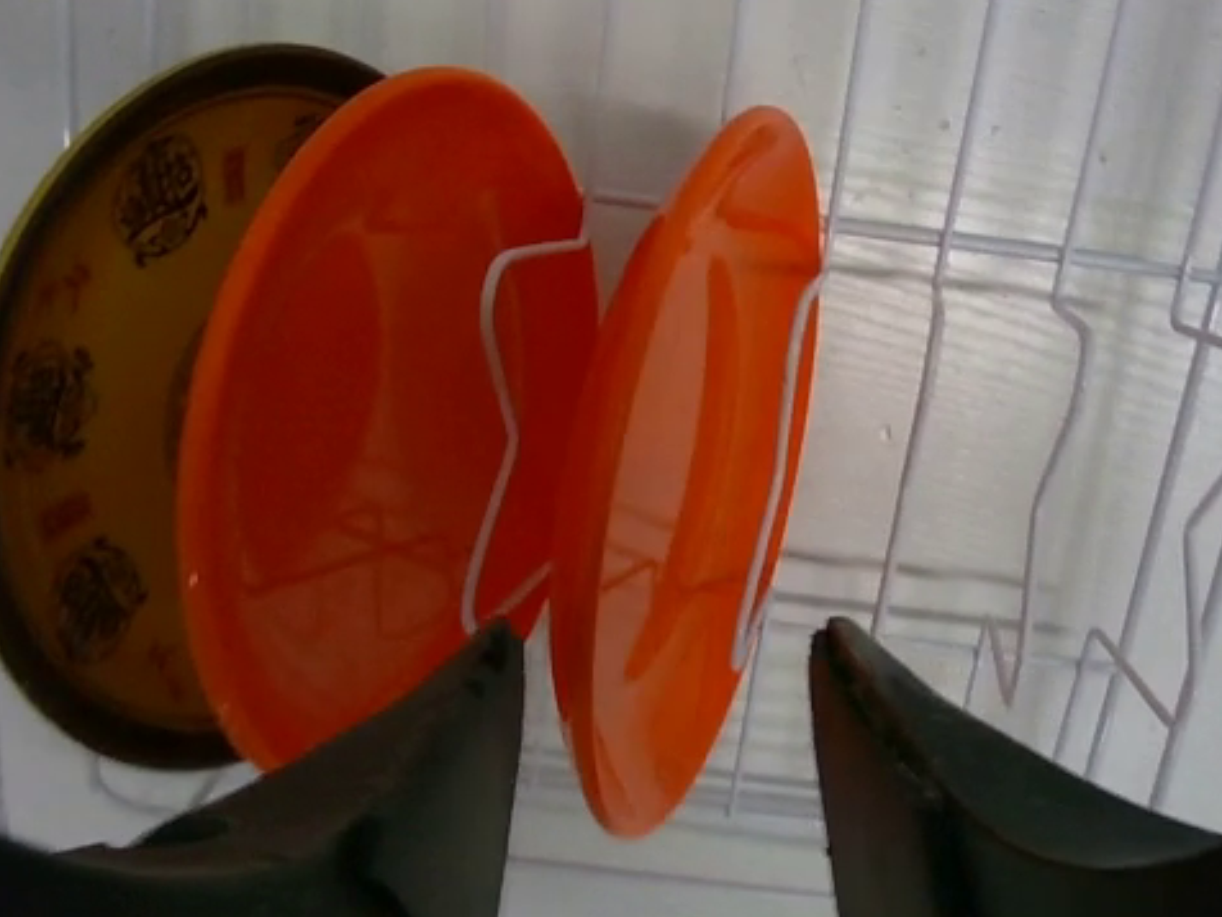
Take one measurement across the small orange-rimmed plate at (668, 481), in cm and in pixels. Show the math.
Physical size: about 12.8 cm
Opposite edges: (603, 820), (742, 115)
Size in the image = sqrt((742 - 603)^2 + (820 - 115)^2) = 719 px
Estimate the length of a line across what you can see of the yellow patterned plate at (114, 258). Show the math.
Physical size: about 11.8 cm
Opposite edges: (61, 726), (208, 53)
Size in the image = sqrt((208 - 61)^2 + (726 - 53)^2) = 689 px
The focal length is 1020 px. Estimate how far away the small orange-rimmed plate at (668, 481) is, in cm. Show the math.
Depth = focal length * physical size / size in the image = 1020 * 12.8 / 719 = 18.2 cm
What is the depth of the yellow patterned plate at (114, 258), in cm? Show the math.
Depth = focal length * physical size / size in the image = 1020 * 11.8 / 689 = 17.5 cm
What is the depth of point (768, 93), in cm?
26.9
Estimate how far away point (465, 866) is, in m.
0.107
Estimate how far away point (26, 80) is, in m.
0.271
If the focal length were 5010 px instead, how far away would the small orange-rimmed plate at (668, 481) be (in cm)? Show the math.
Depth = focal length * physical size / size in the image = 5010 * 12.8 / 719 = 89.2 cm
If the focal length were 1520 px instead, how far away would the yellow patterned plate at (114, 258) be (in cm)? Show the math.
Depth = focal length * physical size / size in the image = 1520 * 11.8 / 689 = 26.0 cm
